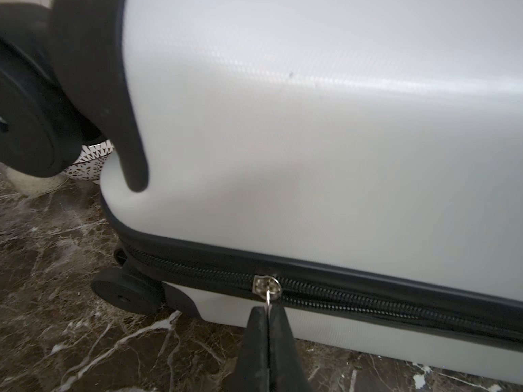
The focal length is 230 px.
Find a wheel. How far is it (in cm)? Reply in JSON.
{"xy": [126, 291], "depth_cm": 17.4}
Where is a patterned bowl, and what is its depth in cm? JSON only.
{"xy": [85, 169], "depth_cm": 28.9}
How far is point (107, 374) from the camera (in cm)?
18.3
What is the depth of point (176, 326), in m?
0.207
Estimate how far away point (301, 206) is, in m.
0.079
